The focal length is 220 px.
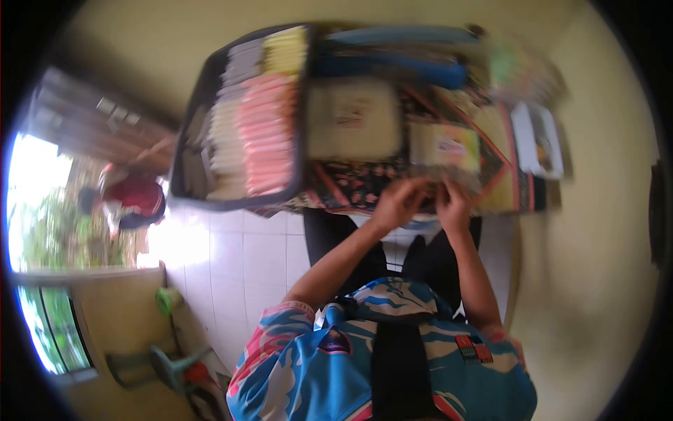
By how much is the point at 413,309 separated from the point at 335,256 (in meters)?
0.189

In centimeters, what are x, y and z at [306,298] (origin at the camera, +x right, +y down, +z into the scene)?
(-6.4, 17.4, 40.9)

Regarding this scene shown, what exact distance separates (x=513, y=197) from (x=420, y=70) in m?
0.412

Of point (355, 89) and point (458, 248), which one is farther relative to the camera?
point (355, 89)

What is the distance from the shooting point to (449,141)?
428 millimetres

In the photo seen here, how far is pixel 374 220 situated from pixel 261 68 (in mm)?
454

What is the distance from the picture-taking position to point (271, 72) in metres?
0.411

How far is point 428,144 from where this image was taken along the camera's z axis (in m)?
0.442

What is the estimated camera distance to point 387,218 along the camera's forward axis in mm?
399

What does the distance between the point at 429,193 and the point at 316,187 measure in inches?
10.03

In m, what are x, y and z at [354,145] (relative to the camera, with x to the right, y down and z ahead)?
(0.040, -0.159, 0.493)

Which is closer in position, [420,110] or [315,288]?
[315,288]

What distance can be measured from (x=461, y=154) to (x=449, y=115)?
0.125 meters

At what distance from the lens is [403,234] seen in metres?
1.115

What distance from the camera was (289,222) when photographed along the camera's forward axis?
1.231m

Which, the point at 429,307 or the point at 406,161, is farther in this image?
the point at 406,161

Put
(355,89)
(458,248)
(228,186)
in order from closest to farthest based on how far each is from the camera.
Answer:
1. (458,248)
2. (228,186)
3. (355,89)

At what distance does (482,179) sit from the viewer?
431 millimetres

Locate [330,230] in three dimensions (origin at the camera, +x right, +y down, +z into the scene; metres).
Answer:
(-0.023, 0.061, 0.737)

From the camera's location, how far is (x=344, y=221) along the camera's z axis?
0.821 m

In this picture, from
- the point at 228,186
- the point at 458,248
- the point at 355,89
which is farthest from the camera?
the point at 355,89

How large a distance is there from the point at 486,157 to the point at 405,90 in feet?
0.881

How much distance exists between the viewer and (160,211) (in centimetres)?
126.6
